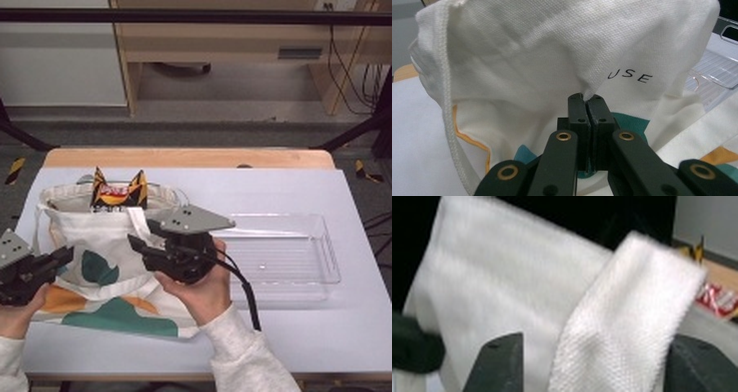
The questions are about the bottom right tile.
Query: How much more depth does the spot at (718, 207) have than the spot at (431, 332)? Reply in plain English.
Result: By about 1.41 meters.
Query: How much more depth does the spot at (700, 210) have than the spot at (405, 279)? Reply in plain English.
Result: By about 0.33 meters.
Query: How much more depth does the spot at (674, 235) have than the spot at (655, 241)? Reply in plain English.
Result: By about 0.24 meters.
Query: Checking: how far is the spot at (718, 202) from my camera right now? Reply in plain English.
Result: Roughly 1.61 meters.
